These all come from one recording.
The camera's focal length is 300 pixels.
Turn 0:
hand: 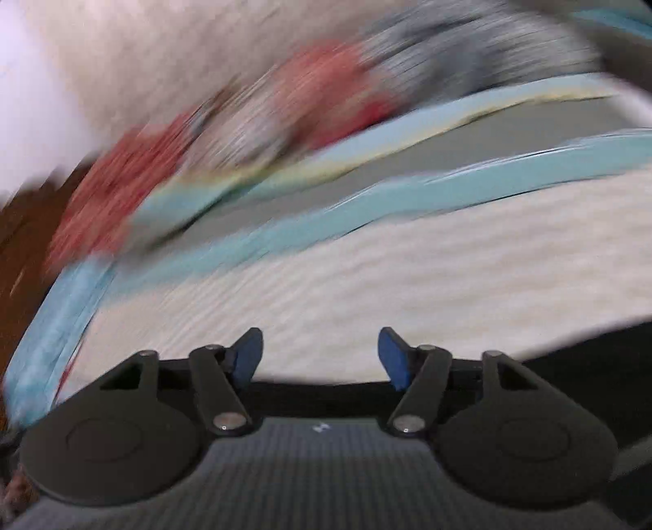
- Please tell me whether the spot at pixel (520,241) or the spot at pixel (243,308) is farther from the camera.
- The spot at pixel (243,308)
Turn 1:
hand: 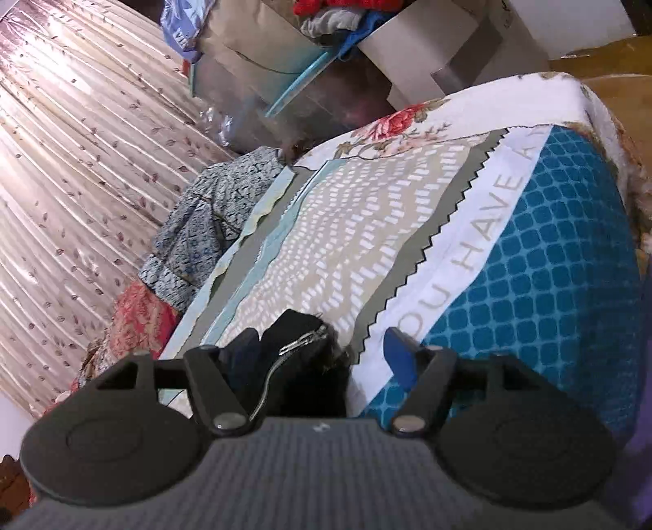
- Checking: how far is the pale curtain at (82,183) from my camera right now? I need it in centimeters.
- 103.5 cm
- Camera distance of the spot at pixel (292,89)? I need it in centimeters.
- 54.6 cm
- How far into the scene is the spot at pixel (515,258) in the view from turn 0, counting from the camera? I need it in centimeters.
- 22.5 cm
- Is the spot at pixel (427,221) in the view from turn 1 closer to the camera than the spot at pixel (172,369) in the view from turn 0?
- No
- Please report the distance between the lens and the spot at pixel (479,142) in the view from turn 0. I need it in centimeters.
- 37.4 cm
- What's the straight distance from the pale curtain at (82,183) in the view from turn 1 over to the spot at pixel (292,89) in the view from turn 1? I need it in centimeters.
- 113.7 cm
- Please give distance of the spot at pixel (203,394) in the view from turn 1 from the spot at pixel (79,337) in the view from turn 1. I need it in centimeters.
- 156.1 cm
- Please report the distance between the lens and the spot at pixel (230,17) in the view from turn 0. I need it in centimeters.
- 89.4 cm
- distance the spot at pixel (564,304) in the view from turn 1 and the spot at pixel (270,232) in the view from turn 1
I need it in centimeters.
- 46.4 cm
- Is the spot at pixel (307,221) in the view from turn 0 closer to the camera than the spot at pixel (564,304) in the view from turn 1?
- No
